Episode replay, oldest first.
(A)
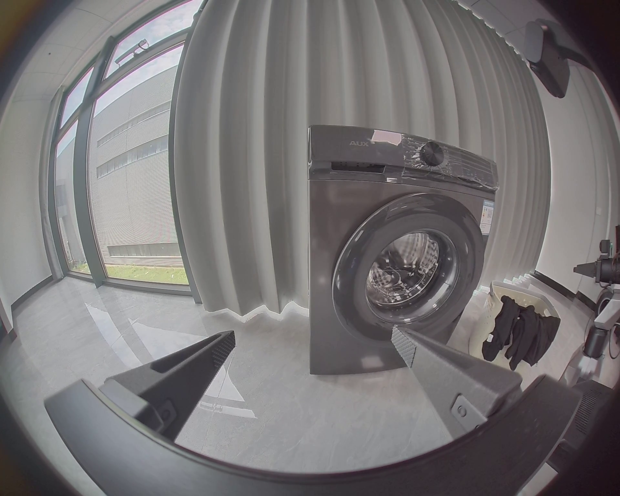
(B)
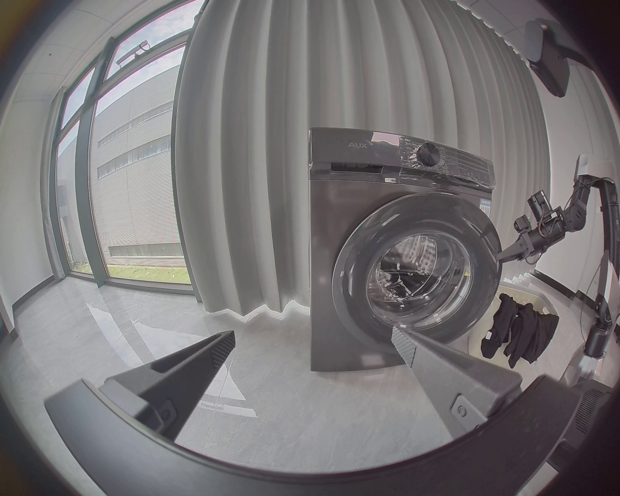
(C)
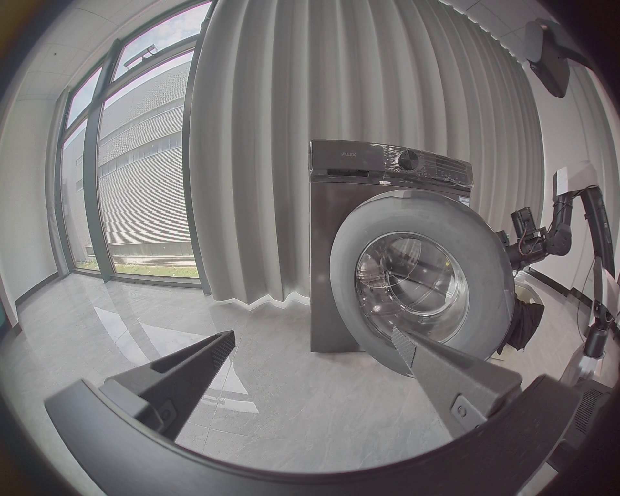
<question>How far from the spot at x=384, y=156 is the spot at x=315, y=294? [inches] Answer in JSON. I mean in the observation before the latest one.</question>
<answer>{"result_in": 15.8}</answer>
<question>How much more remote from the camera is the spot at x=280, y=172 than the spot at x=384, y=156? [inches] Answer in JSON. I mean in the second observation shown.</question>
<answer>{"result_in": 16.1}</answer>
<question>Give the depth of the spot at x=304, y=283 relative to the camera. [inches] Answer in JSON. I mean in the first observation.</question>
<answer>{"result_in": 35.6}</answer>
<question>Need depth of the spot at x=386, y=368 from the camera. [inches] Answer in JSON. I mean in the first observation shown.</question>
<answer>{"result_in": 22.2}</answer>
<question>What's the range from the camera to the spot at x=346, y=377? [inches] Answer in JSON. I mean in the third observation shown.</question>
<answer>{"result_in": 22.7}</answer>
